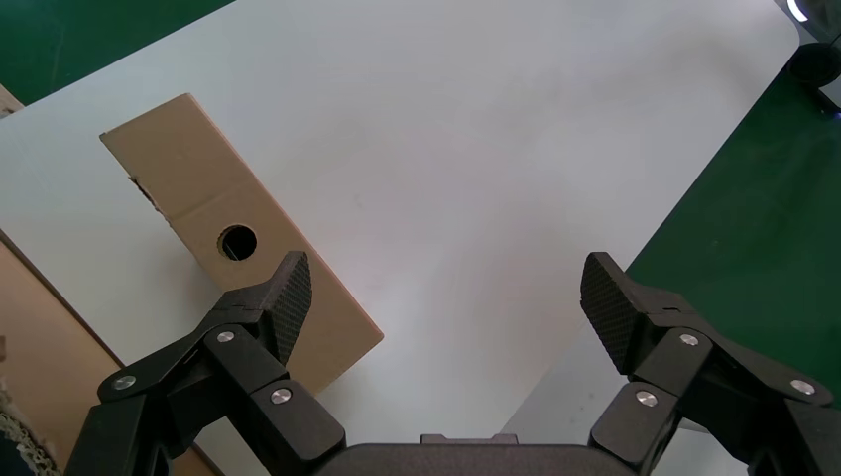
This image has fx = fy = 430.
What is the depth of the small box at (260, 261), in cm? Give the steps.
Actual size ~ 17.7 cm
Endpoints: (142, 114), (346, 368)
Size in the image = sqrt((346 - 142)**2 + (368 - 114)**2) = 326 px
Distance from the camera = focal length * actual size / size in the image = 430 * 17.7 / 326 = 23.3 cm
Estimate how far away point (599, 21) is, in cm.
68.4
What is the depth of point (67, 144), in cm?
43.0
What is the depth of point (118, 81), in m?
0.452
